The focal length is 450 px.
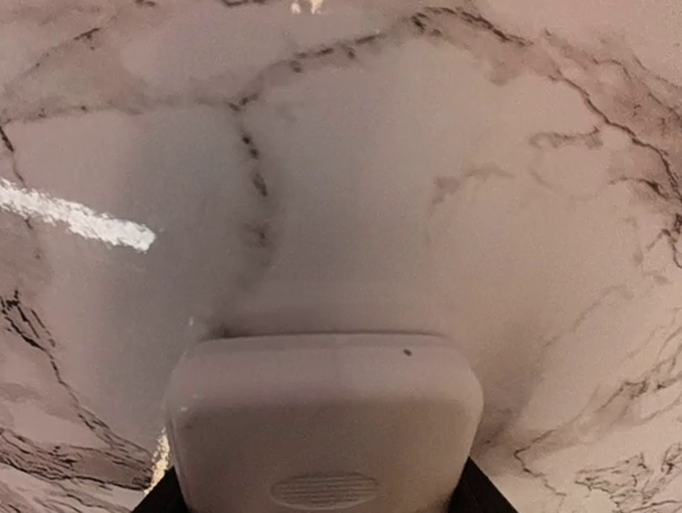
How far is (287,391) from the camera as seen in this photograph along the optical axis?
0.064 metres

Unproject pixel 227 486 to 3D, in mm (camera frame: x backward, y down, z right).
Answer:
(-68, 40, -19)

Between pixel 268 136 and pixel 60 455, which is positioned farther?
pixel 60 455

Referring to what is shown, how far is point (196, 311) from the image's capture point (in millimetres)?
73

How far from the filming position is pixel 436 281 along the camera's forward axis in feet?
0.251

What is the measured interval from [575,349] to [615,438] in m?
0.046

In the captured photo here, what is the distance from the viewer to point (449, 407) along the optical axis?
0.068m

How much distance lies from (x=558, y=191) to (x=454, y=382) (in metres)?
0.038

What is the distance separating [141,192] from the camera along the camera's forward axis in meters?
0.064

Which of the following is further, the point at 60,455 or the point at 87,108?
the point at 60,455

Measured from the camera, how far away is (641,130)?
0.228ft

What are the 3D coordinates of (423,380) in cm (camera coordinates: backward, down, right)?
(-6.7, 1.9, 1.3)

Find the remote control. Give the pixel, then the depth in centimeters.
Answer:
[326,415], 6.5 centimeters

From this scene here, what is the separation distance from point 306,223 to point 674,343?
0.100 meters

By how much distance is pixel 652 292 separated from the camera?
0.279 ft

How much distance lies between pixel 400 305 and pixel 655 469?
0.128 meters

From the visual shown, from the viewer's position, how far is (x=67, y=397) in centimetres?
7.8
